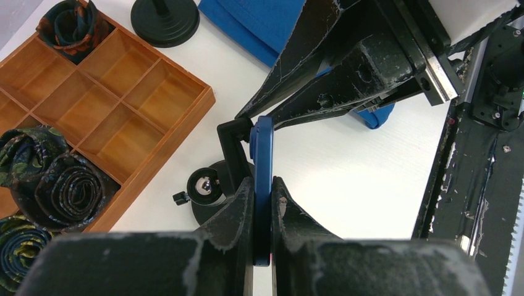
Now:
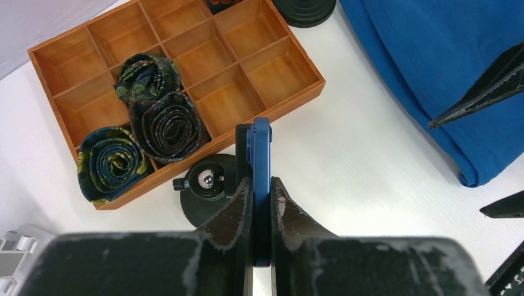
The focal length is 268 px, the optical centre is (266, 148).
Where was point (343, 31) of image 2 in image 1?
[216, 35]
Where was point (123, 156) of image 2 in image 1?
[31, 243]
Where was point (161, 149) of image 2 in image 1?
[72, 217]
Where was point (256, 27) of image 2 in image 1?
[131, 61]
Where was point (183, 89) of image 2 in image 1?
[73, 149]
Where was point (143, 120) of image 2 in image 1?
[37, 197]
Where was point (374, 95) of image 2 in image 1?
hidden
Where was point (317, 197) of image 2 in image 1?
hidden
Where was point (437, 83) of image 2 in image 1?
hidden
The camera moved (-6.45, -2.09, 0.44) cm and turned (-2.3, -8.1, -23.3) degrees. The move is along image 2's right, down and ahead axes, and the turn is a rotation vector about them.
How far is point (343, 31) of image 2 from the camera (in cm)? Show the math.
In image 1: (216, 35)
Lens distortion: small
Without the rotation = (216, 35) rotated by (2.3, 8.1, 23.3) degrees = (304, 20)
Parallax in x = 304 − 343 = -39 px
Pixels from centre = 304 − 266 = 38 px
Depth = (focal length × move right − pixels from centre × move ahead) / parallax = (268 × (-6.45) − 38 × 0.44) / (-39) = (-1728.6 − 16.72) / (-39) = -1745.32 / (-39) = 44.8 cm
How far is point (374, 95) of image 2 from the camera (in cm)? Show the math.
In image 1: hidden, so can't triangulate
Depth ≈ 41.6 cm
